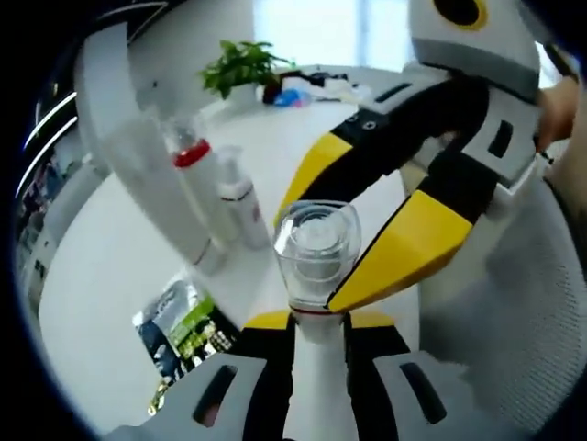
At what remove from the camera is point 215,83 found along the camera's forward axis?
0.579 meters

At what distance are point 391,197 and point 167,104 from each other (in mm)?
3184

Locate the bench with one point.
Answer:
(110,266)

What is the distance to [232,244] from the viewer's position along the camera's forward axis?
0.234 meters

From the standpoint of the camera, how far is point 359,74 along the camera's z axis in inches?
60.39

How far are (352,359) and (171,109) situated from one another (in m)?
3.246

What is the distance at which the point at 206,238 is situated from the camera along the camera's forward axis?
188 millimetres

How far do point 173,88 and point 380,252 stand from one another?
311.5cm

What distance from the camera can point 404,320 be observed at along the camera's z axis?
6.40 inches

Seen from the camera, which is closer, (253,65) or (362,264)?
(362,264)

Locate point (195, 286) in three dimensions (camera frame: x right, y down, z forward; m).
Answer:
(-0.138, 0.071, 0.193)

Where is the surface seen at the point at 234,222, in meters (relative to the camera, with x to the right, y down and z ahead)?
(-0.081, -0.003, 0.192)

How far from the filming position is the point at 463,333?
0.144 m

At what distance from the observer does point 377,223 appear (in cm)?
24.9

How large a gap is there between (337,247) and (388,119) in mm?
57

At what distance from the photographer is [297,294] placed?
0.076 metres

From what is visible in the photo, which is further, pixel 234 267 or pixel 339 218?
pixel 234 267

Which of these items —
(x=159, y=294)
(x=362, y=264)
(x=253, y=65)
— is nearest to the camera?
(x=362, y=264)
